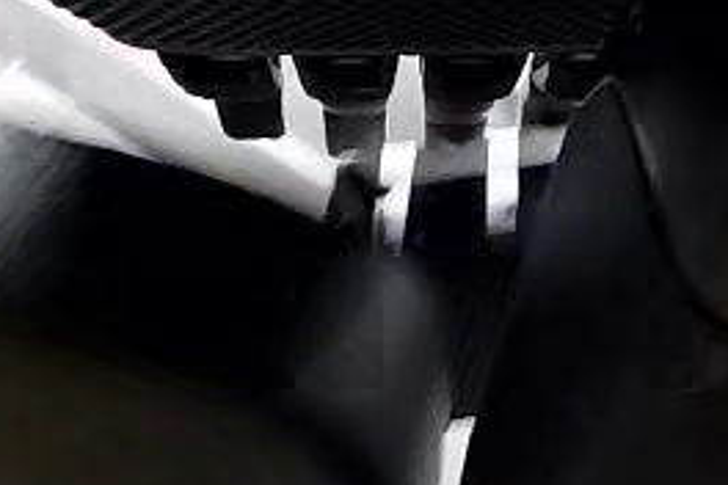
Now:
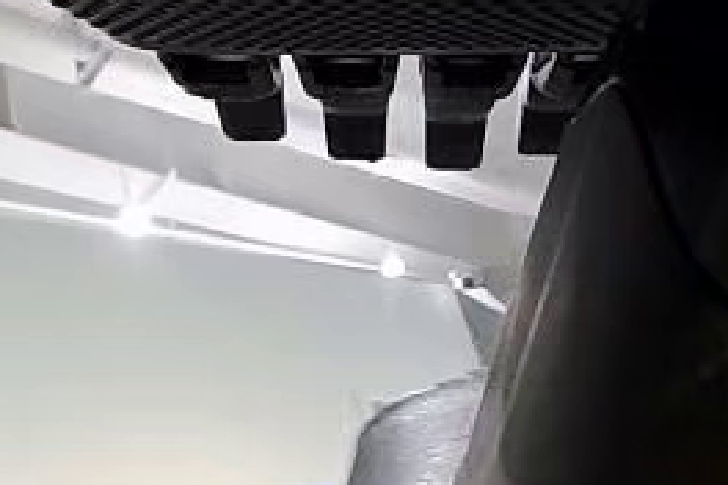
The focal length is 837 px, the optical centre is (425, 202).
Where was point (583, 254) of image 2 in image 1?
on the gripper
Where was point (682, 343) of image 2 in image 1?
on the gripper
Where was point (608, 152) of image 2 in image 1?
on the gripper
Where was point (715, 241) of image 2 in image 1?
on the gripper
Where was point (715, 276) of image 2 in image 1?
on the gripper
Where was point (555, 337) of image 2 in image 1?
on the gripper
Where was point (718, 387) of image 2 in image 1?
on the gripper
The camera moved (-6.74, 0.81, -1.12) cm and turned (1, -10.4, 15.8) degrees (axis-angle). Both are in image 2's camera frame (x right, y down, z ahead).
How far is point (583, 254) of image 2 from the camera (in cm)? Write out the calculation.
Match in image 1: it moves with the camera, so can't triangulate
Estimated depth: about 7.2 cm
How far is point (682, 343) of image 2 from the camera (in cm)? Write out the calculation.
Match in image 1: it moves with the camera, so can't triangulate
Estimated depth: about 6.5 cm
